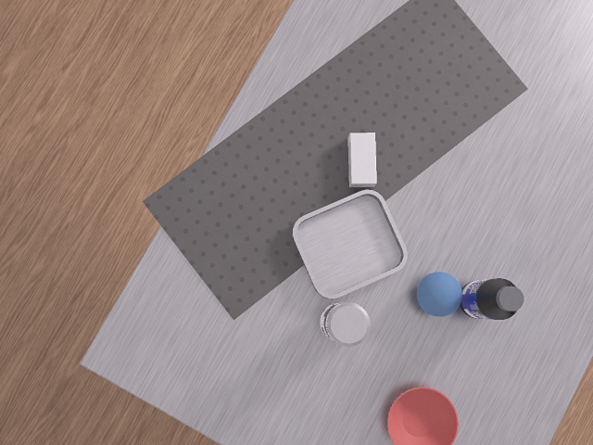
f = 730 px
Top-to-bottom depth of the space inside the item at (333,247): 0.7 in
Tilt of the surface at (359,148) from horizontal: 0 deg
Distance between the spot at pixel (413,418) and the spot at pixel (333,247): 10.2 in
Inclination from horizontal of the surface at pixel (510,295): 0 deg
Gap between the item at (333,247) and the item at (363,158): 0.3 in
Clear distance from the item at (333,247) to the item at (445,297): 1.2 in
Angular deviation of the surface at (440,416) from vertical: 59 deg
